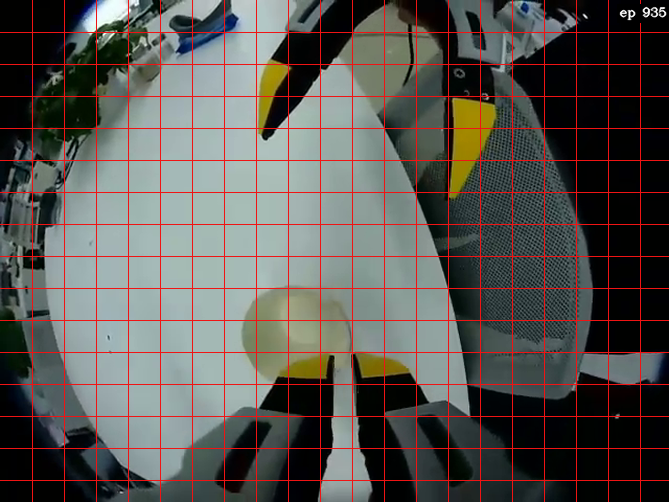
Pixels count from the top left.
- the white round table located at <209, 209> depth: 24.8 centimeters
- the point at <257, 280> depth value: 24.3 centimeters
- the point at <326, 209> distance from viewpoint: 25.4 centimeters
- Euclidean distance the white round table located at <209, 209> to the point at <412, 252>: 26.2 centimeters
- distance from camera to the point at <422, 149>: 28.3 centimeters
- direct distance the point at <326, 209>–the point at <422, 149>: 17.2 centimeters
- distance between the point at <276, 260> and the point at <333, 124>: 19.3 centimeters
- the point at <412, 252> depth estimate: 25.5 centimeters
